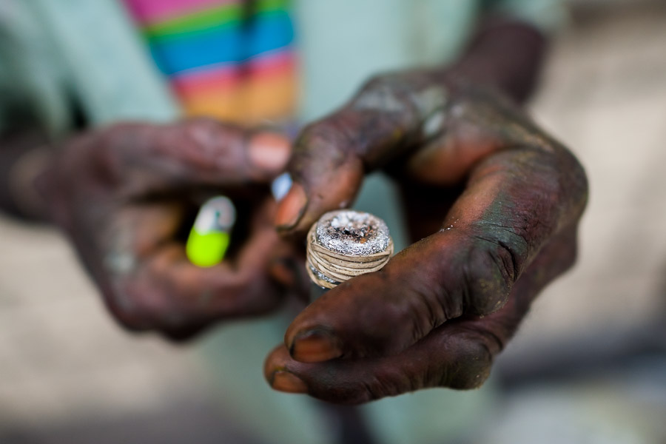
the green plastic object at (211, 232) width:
1.2 cm
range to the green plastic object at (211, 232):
20.2 cm
